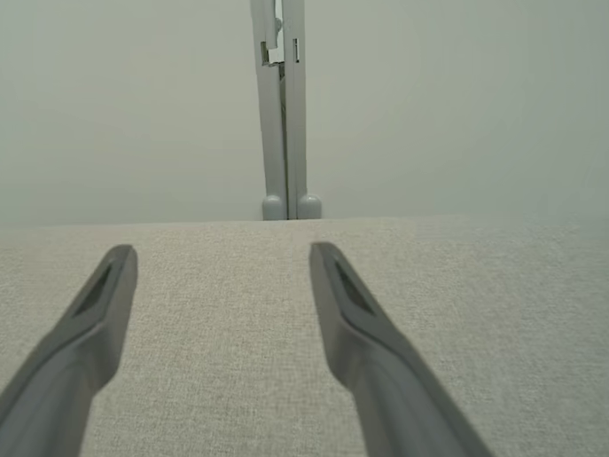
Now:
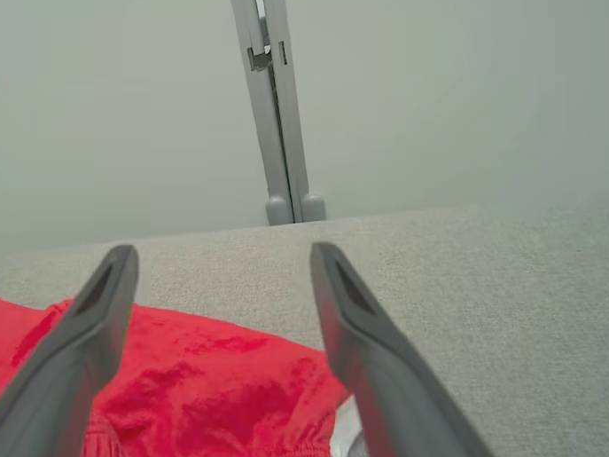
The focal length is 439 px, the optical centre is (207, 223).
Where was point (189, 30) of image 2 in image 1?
[202, 17]
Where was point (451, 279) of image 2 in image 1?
[480, 282]
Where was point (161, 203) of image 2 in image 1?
[155, 193]
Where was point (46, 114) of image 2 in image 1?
[42, 90]
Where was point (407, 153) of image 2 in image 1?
[407, 161]
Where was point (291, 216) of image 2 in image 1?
[286, 216]
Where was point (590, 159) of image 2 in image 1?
[580, 182]
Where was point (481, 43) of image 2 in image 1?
[490, 60]
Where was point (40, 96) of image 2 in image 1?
[38, 70]
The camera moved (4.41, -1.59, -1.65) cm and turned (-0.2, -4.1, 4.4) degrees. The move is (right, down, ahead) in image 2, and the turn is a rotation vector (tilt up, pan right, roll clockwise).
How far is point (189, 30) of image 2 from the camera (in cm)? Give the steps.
Match in image 1: (202, 17)
Lens distortion: small
With the camera's turn undone = (202, 17) rotated by (0.2, 4.1, -4.4) degrees = (218, 15)
Disparity in x = 218 − 189 = 29 px
Pixels from centre = 218 − 207 = 11 px
Depth = (focal length × move right − pixels from centre × move ahead) / disparity = (439 × 4.41 − 11 × (-1.65)) / 29 = (1935.99 − (-18.15)) / 29 = 1954.14 / 29 = 67.4 cm
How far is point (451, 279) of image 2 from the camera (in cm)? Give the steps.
Match in image 1: (480, 282)
Lens distortion: small
With the camera's turn undone = (480, 282) rotated by (0.2, 4.1, -4.4) degrees = (529, 260)
Disparity in x = 529 − 451 = 78 px
Pixels from centre = 529 − 207 = 322 px
Depth = (focal length × move right − pixels from centre × move ahead) / disparity = (439 × 4.41 − 322 × (-1.65)) / 78 = (1935.99 − (-531.3)) / 78 = 2467.29 / 78 = 31.6 cm
